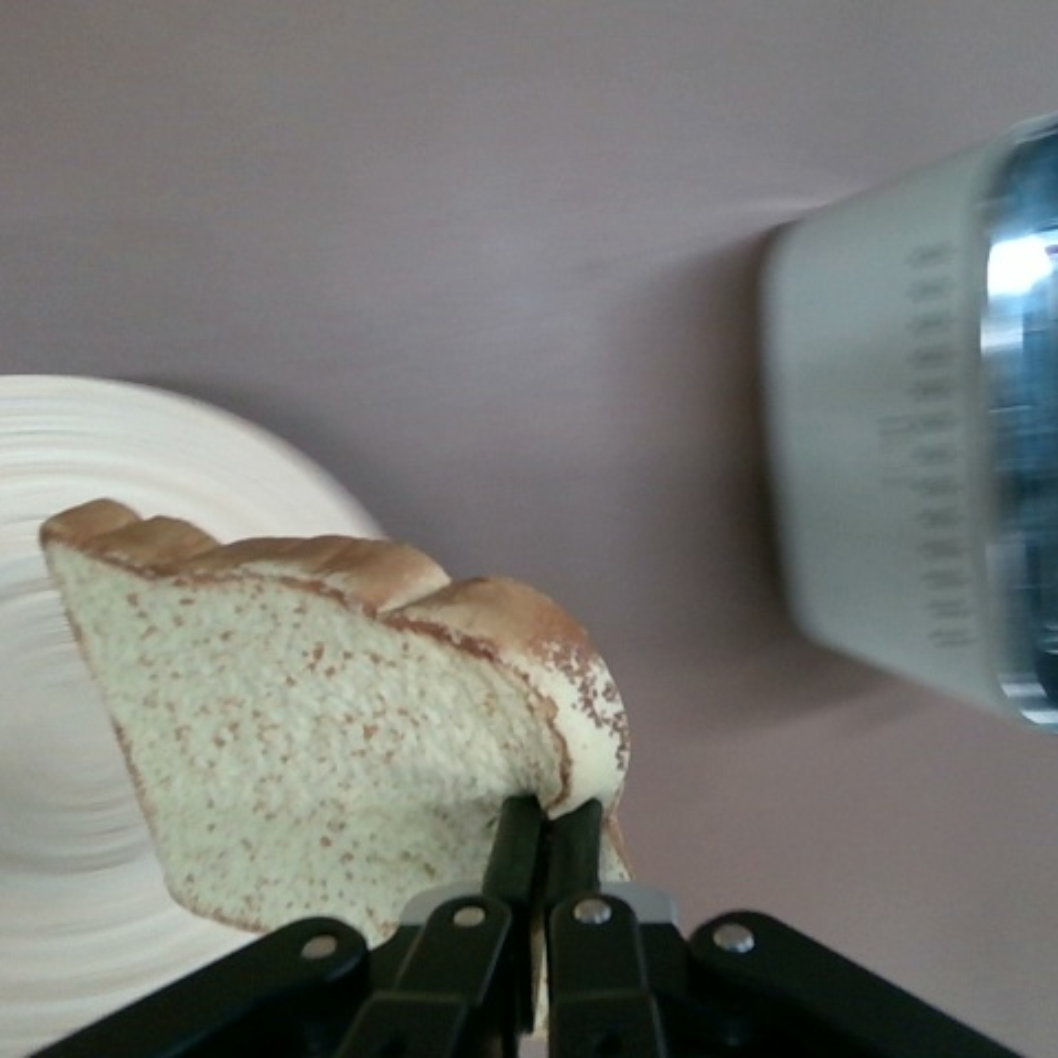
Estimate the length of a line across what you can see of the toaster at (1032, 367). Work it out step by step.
Physical span: about 23.4 cm
Edge pixels: (1026, 122), (1041, 728)
Span in the image = sqrt((1041 - 1026)^2 + (728 - 122)^2) = 606 px
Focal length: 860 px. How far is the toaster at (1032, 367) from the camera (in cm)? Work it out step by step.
Depth = focal length * physical span / span in the image = 860 * 23.4 / 606 = 33.2 cm
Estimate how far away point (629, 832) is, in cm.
48.3
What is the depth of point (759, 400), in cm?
47.6
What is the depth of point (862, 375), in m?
0.388
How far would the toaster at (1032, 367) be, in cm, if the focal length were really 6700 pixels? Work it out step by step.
Depth = focal length * physical span / span in the image = 6700 * 23.4 / 606 = 258.7 cm
